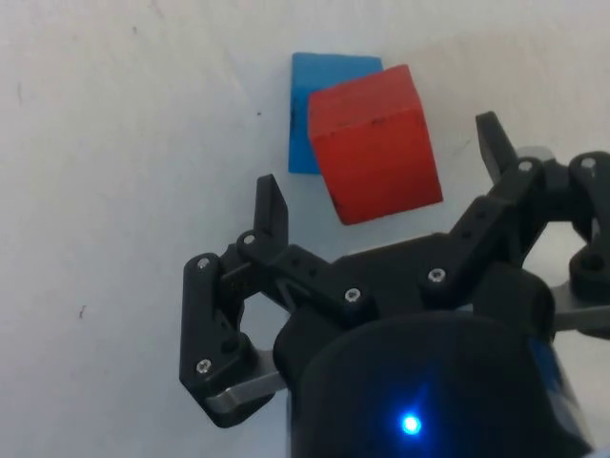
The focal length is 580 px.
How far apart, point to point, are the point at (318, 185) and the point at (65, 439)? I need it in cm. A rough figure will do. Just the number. 35
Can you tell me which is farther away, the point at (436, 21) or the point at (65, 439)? point at (65, 439)
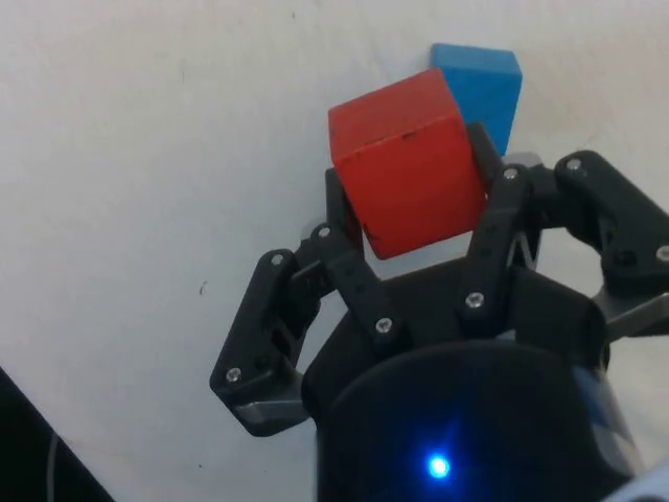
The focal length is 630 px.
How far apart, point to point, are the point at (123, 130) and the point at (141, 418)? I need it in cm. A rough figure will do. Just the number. 28
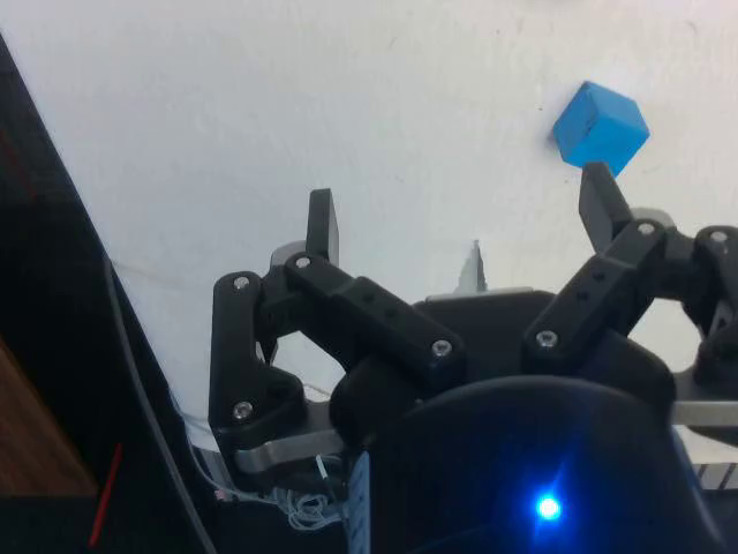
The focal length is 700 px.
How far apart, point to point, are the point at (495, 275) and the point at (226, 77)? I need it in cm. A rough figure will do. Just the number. 33
